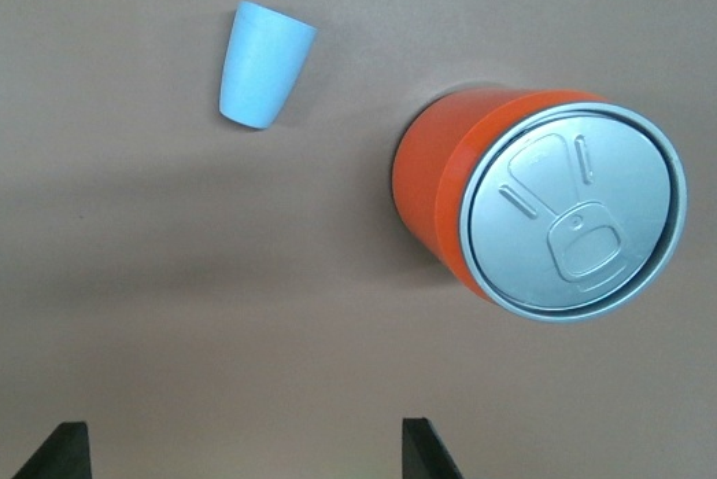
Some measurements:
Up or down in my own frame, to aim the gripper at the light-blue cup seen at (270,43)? Move the gripper up.
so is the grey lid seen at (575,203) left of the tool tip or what No.
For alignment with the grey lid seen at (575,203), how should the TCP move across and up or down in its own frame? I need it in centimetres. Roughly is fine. The gripper should go 22 centimetres to the right and 6 centimetres up.
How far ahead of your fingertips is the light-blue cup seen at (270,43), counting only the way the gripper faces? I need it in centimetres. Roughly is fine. Looks like 35 centimetres.
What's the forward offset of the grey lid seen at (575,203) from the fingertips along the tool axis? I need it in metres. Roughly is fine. Close to 0.22 metres.
